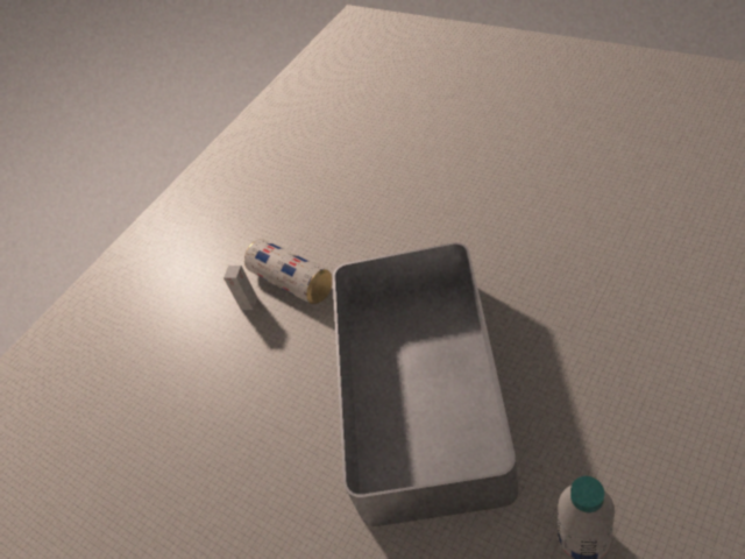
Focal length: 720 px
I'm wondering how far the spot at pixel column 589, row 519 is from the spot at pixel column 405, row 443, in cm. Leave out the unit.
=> 25.6
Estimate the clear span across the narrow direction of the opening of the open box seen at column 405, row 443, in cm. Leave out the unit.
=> 17.6
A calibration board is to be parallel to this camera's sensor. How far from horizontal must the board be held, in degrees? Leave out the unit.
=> 41
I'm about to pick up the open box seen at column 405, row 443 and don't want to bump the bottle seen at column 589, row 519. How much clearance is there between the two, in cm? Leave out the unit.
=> 5.5
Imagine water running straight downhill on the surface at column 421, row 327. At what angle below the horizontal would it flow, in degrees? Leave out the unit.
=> 0
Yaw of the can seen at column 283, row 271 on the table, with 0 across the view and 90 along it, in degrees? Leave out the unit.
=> 38
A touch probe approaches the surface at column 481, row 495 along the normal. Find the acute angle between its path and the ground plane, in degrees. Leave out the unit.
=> 0
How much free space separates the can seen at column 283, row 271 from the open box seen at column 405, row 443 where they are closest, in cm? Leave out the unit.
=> 3.6
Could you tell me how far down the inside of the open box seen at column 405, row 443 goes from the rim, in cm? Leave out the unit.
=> 7.8
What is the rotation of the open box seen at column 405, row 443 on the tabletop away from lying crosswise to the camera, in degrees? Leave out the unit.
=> 86
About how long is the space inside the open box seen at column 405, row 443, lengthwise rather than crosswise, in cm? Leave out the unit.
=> 32.2
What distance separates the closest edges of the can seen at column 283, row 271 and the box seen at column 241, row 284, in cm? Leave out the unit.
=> 2.1
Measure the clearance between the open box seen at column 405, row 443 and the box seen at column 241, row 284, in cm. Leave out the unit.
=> 14.0
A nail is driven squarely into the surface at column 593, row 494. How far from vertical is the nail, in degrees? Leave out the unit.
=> 0
